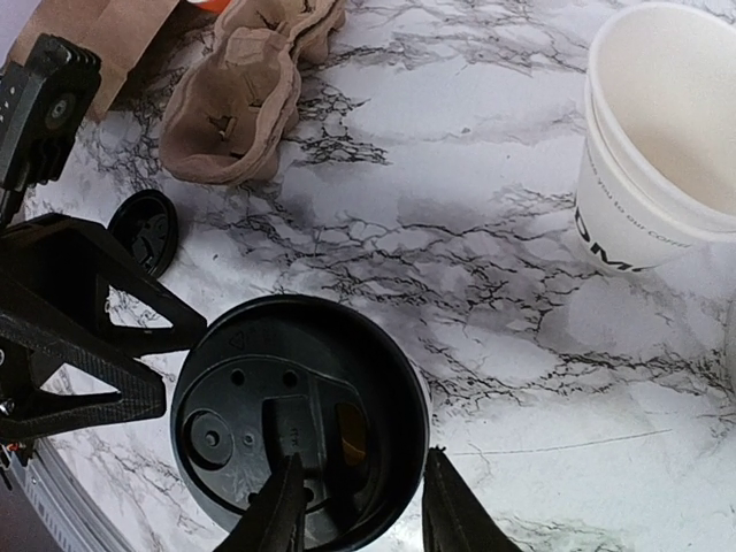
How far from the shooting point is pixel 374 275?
0.792 ft

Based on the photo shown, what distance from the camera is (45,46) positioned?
0.281ft

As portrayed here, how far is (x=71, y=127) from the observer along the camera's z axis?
0.119 meters

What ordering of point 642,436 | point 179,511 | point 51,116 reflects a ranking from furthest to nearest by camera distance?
point 179,511, point 642,436, point 51,116

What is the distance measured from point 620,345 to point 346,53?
0.288 m

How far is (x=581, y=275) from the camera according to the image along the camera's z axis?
200mm

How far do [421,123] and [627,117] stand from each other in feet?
0.513

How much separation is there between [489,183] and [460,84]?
0.080 metres

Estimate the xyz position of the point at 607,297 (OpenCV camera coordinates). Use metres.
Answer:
(0.140, 0.014, 0.192)

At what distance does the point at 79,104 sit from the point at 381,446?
157 mm

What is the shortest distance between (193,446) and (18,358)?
0.073 metres

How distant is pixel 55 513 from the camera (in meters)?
0.305

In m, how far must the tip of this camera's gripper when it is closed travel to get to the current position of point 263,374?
0.039

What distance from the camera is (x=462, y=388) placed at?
20.9 cm

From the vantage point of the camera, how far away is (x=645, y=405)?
6.74 inches

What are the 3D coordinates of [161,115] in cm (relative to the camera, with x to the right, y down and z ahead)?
(-20.5, -16.4, 35.7)

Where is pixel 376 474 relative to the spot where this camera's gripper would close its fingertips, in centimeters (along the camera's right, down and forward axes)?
(0.4, 0.3, 0.5)

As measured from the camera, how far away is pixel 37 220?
0.142 m

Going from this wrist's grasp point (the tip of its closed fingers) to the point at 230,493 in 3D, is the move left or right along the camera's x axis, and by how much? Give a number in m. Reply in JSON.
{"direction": "left", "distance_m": 0.041}

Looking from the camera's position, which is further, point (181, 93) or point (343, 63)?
point (343, 63)

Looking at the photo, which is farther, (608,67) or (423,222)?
(423,222)

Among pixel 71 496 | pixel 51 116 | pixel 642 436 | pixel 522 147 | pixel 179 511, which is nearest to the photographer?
pixel 51 116

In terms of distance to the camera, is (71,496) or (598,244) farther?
(71,496)

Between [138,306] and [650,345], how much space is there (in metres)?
0.375

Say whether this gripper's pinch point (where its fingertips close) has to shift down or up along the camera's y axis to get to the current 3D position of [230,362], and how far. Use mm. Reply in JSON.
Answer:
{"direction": "up", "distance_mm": 25}

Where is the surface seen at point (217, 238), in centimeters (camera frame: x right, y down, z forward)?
(-10.7, -2.6, 28.9)

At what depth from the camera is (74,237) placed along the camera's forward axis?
14.6 centimetres
